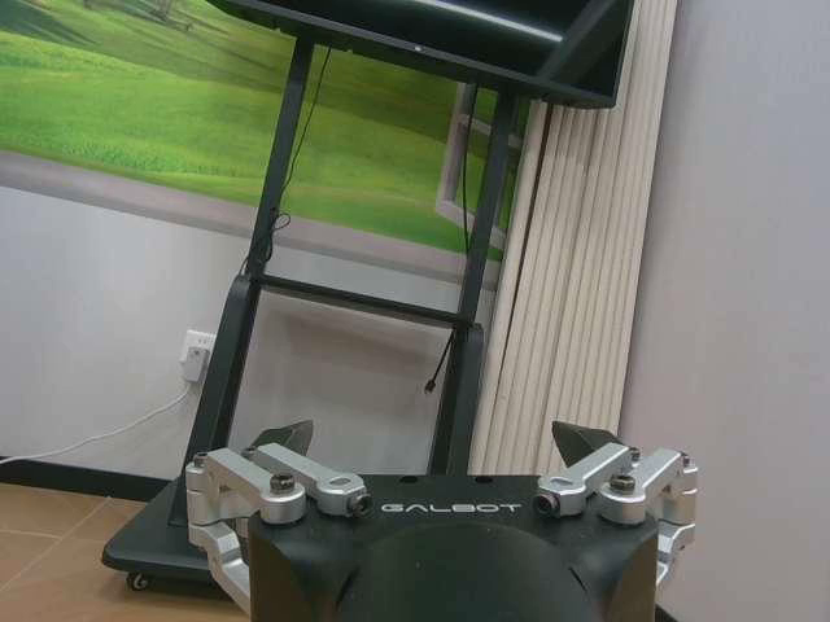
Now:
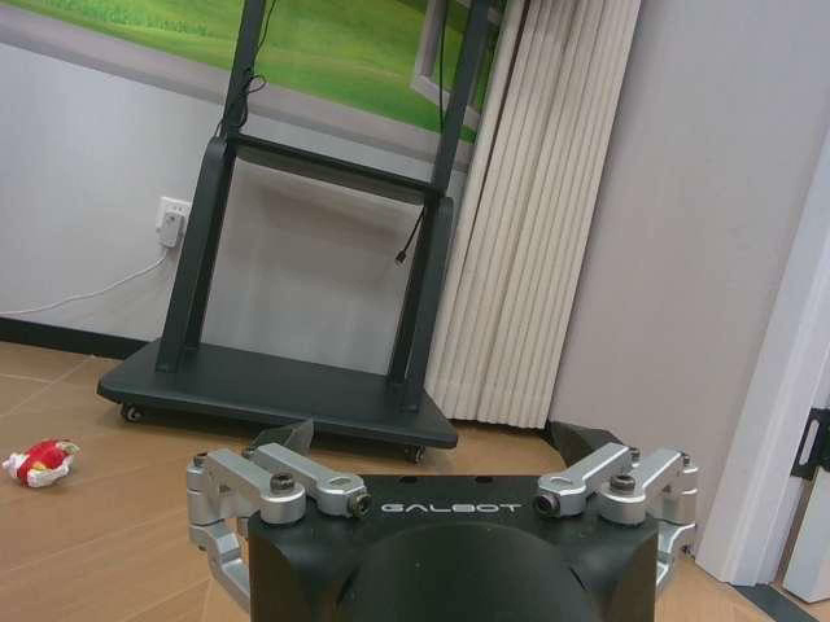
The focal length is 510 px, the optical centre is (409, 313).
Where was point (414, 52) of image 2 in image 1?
[436, 179]
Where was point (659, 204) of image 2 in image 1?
[703, 323]
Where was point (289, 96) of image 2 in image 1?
[315, 227]
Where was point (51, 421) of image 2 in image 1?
[49, 597]
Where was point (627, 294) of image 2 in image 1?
[678, 421]
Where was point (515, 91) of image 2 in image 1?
[540, 212]
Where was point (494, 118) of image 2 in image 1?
[520, 241]
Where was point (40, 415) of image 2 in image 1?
[39, 587]
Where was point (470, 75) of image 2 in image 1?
[493, 200]
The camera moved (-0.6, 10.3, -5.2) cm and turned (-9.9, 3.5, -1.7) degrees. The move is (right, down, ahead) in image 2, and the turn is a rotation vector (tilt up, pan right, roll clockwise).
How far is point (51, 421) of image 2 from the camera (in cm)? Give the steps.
Match in image 1: (49, 597)
Lens distortion: small
With the camera's turn undone = (49, 597) rotated by (9.9, -3.5, 1.7) degrees = (23, 490)
Shift in y = 490 - 421 = 69 px
Pixels from centre = 490 - 313 = 177 px
Depth = (focal length · move down - pixels from centre · move ahead) / shift = (510 · 10.3 - 177 · (-5.2)) / 69 = (5253 - (-920.4)) / 69 = 6173.4 / 69 = 89.5 cm
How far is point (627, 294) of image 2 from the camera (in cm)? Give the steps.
Match in image 1: (678, 421)
Lens distortion: small
With the camera's turn undone = (678, 421) rotated by (9.9, -3.5, 1.7) degrees = (632, 337)
Shift in y = 337 - 294 = 43 px
Pixels from centre = 337 - 313 = 24 px
Depth = (focal length · move down - pixels from centre · move ahead) / shift = (510 · 10.3 - 24 · (-5.2)) / 43 = (5253 - (-124.8)) / 43 = 5377.8 / 43 = 125.1 cm
